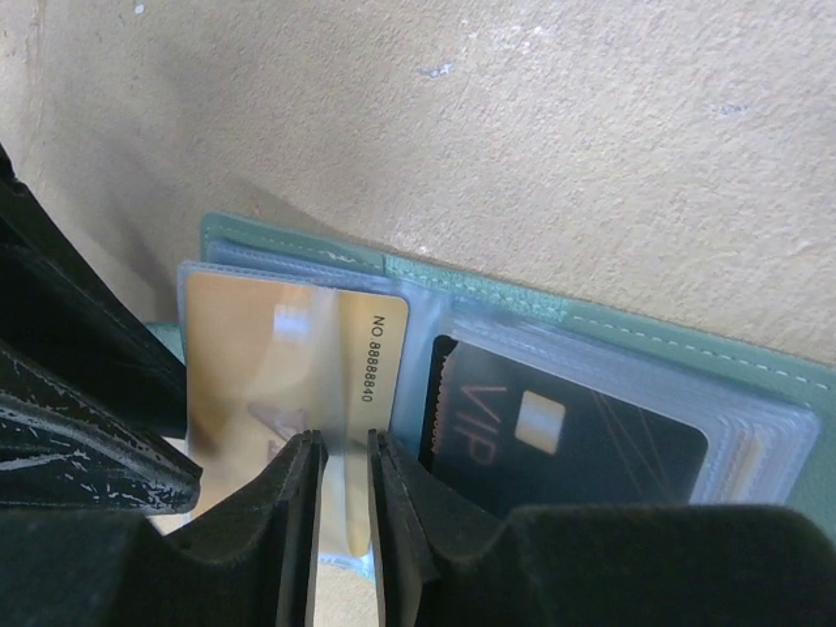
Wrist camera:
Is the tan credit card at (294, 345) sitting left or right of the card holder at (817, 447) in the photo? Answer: left
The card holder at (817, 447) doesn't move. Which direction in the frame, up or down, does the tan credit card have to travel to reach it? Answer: down
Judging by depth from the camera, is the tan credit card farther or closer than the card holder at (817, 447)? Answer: farther
